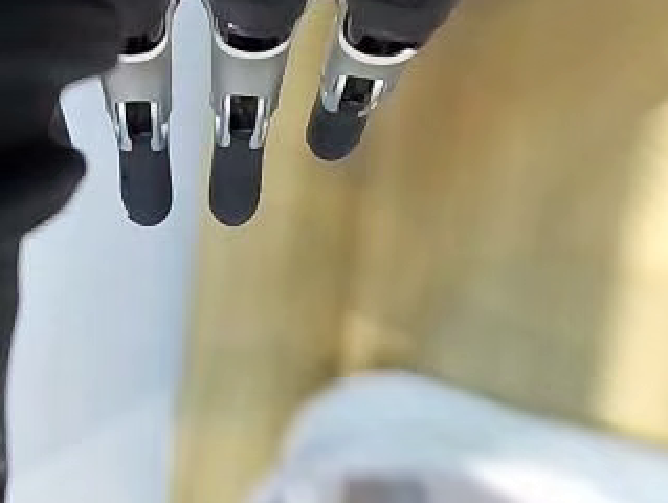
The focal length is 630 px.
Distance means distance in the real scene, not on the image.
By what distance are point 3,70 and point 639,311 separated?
175 millimetres

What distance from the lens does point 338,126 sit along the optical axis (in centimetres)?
16.3

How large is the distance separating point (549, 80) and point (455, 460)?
134mm

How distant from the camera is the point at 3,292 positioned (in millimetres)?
54

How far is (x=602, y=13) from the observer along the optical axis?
22.5 cm

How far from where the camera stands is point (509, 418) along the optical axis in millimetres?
185

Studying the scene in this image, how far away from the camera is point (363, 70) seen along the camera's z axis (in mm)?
137

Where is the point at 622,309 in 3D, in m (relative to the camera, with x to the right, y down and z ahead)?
(0.075, 0.015, 0.188)

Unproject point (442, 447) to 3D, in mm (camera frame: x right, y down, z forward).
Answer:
(28, 53, 183)

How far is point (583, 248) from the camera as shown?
20.2 cm

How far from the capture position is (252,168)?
0.173 metres

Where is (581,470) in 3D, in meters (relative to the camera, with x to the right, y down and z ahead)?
(0.055, 0.050, 0.161)

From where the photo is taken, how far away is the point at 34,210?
0.171 feet

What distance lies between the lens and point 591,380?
7.42 inches
